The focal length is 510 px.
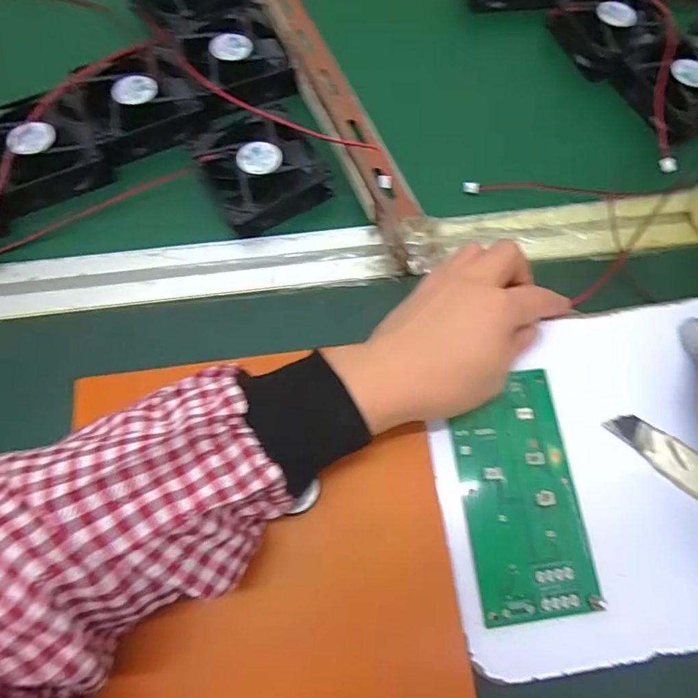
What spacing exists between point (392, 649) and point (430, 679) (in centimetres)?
2.3

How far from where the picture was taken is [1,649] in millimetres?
198

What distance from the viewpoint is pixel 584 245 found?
0.360 meters

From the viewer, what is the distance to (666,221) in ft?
1.194

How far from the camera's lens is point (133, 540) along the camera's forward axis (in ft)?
0.694

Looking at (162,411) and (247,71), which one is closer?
(162,411)

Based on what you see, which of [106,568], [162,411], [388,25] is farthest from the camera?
[388,25]

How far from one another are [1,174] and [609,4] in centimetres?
49.6

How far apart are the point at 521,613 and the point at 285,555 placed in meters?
0.129

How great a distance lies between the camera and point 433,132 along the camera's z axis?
548 mm

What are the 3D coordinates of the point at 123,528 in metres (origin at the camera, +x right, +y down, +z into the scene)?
(-0.089, 0.071, 0.211)

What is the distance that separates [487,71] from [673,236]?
27.3 cm

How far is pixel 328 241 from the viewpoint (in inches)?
14.47

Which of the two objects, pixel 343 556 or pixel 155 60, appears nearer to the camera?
pixel 343 556

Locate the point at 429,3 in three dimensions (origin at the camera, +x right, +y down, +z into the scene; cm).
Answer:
(8.2, -34.4, 49.8)

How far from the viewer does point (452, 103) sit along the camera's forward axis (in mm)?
534

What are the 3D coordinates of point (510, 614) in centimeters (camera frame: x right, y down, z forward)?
(8.6, 14.0, 26.8)

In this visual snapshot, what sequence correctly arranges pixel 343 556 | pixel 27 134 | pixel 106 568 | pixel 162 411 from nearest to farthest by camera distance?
pixel 106 568
pixel 162 411
pixel 343 556
pixel 27 134

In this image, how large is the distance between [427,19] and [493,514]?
47.9 centimetres

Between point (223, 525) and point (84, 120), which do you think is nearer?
point (223, 525)

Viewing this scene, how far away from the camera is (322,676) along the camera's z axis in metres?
0.264

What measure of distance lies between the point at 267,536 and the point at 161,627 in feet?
0.205

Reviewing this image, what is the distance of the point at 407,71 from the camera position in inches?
20.78
